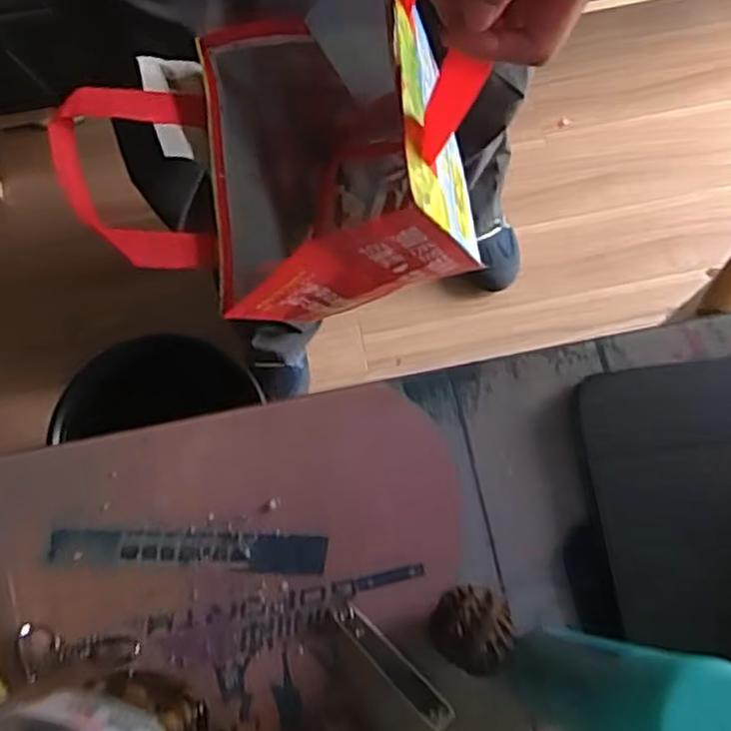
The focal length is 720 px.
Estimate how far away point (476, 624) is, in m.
0.349
